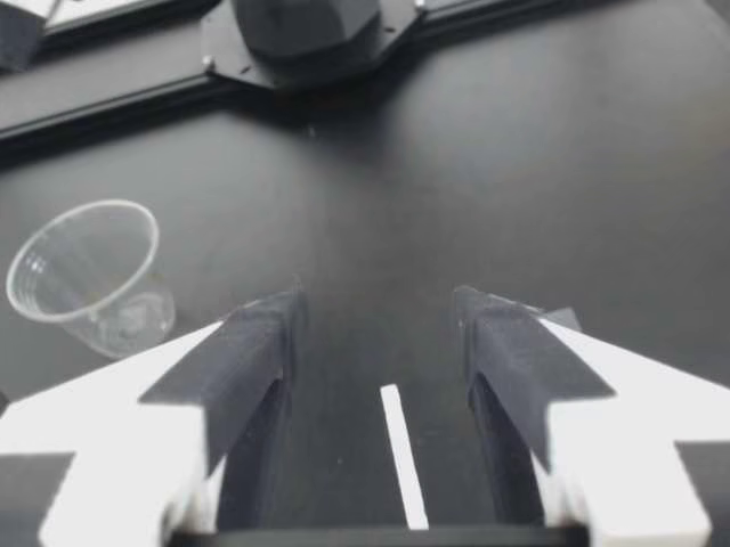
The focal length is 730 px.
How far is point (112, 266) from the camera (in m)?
0.488
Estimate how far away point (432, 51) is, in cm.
59.7
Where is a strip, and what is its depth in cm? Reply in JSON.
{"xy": [400, 468], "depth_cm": 37.5}
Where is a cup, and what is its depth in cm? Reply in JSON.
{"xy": [84, 280], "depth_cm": 47.7}
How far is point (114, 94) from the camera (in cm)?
63.7
